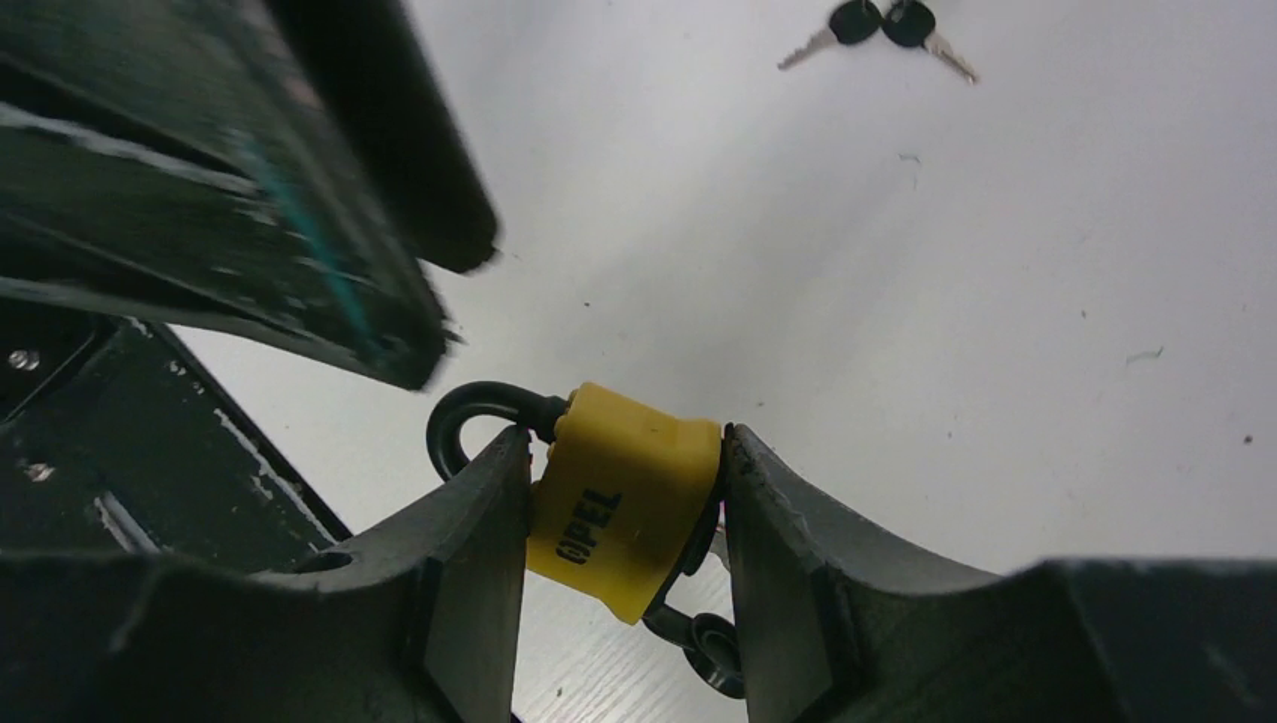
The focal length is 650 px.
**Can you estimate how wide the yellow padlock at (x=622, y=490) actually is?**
3.3 cm

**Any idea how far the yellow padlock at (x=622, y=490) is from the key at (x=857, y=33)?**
28.3 cm

